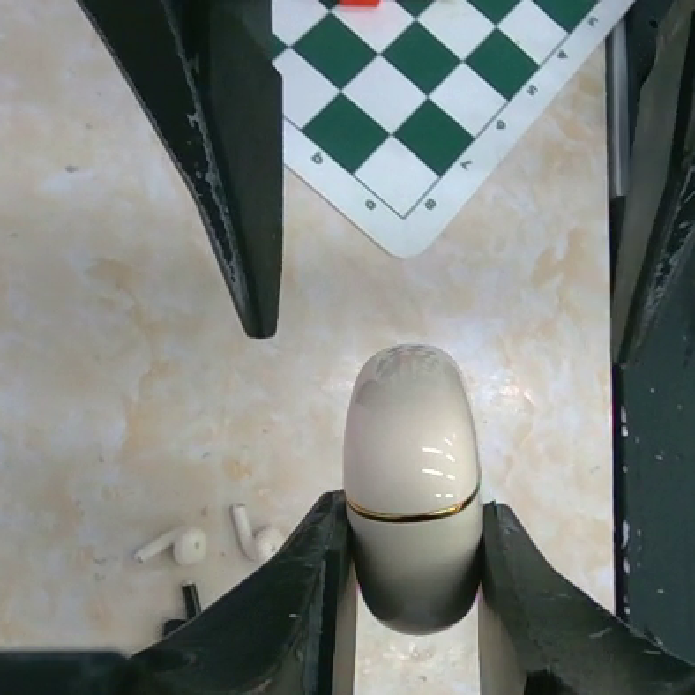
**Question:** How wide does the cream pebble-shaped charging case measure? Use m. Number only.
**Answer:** 0.021

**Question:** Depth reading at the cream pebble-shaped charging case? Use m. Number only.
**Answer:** 0.116

